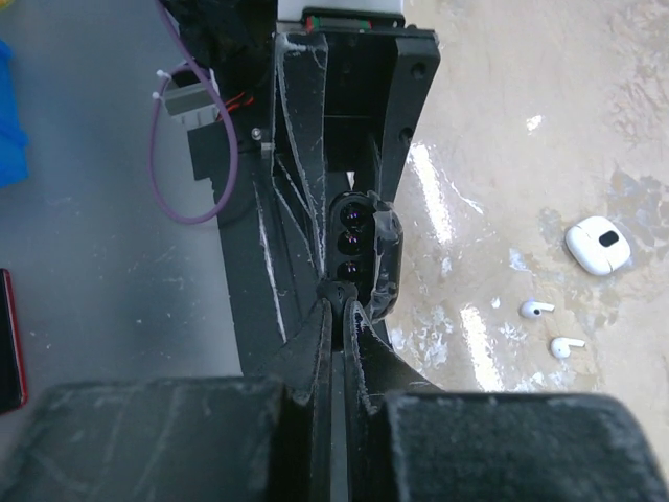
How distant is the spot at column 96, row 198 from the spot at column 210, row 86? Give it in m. 0.189 meters
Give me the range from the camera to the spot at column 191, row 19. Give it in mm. 352 millimeters
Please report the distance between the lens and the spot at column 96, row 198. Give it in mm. 472 millimeters
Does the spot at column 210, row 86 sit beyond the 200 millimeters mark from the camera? yes
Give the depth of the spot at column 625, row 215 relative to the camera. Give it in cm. 40.2 centimeters
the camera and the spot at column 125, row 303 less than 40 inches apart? yes
